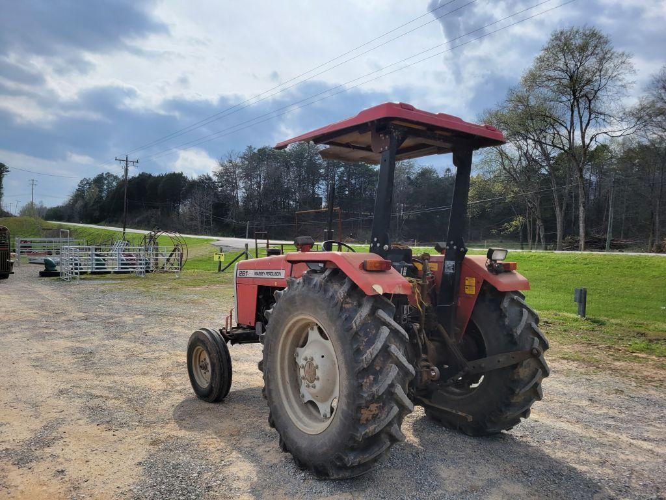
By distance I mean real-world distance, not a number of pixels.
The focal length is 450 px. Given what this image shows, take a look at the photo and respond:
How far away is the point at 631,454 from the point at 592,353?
4.00 m

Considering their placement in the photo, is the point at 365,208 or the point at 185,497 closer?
the point at 185,497

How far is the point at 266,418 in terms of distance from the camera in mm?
4254

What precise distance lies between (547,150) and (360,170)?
3895 centimetres

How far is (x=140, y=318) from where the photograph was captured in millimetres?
9961

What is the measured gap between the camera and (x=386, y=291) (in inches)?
114

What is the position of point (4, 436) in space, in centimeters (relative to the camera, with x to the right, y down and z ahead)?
(-275, 156, 377)

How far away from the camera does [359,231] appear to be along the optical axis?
157 inches

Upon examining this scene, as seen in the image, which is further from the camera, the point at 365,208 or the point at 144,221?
the point at 144,221

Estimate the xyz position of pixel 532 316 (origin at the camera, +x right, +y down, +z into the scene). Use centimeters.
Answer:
(167, 55, 376)

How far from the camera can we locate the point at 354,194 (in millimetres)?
4555

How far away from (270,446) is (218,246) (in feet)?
101

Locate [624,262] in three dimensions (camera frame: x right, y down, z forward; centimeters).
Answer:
(1091, 45, 1681)

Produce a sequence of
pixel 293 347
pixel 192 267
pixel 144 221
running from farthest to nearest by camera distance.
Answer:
pixel 144 221 → pixel 192 267 → pixel 293 347

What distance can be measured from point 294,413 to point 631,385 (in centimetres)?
455

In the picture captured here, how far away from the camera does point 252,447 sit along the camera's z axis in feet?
11.8

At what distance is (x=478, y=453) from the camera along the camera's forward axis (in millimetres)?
3545

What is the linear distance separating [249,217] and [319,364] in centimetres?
4476

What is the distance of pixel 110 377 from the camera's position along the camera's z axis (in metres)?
5.60

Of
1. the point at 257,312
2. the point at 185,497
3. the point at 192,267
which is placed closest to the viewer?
the point at 185,497

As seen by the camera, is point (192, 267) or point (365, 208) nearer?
point (365, 208)

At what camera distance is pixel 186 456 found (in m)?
3.43

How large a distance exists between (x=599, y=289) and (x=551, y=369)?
29.9 feet
